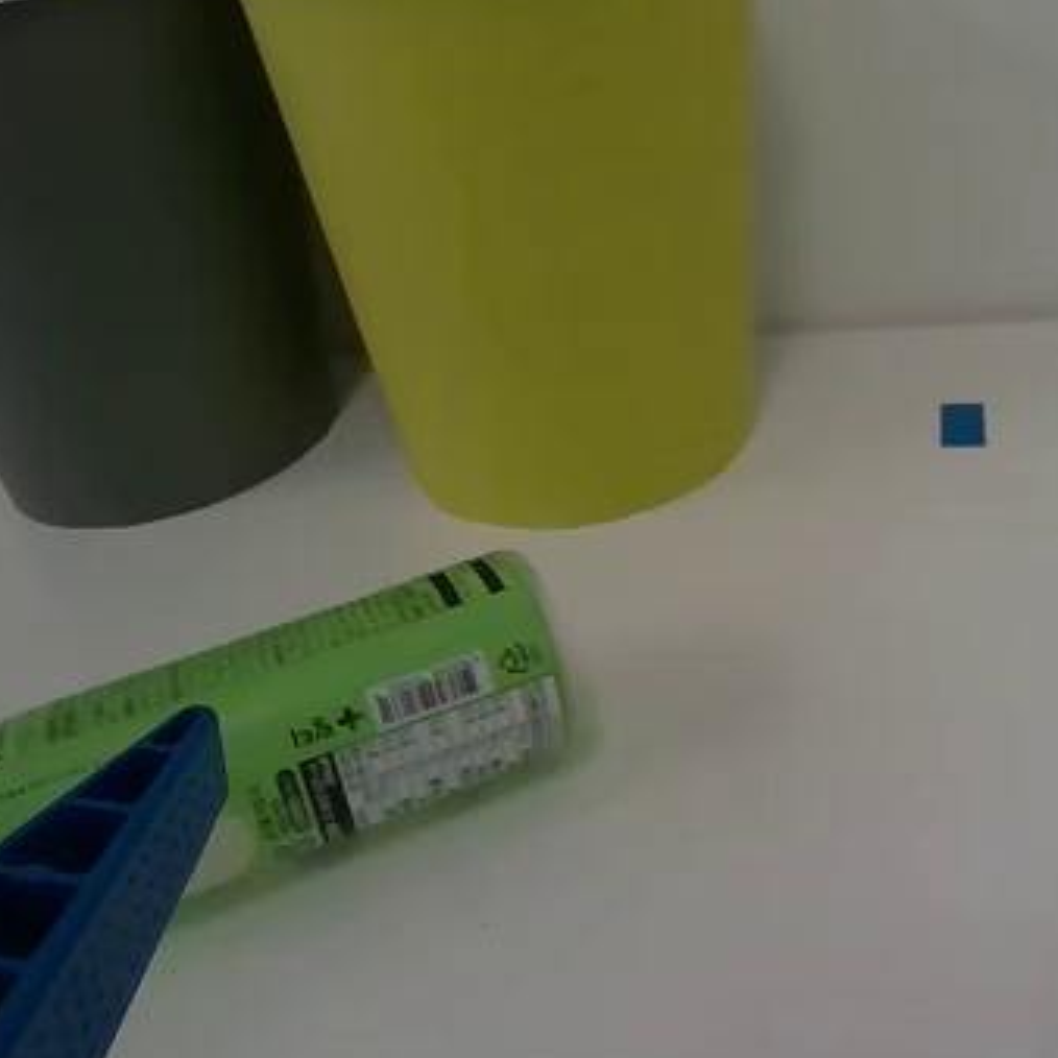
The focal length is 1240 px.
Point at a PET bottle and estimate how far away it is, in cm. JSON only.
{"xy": [305, 740], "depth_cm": 32.9}
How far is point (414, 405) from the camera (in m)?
0.49
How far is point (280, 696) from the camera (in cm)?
33.1
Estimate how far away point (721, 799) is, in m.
0.36
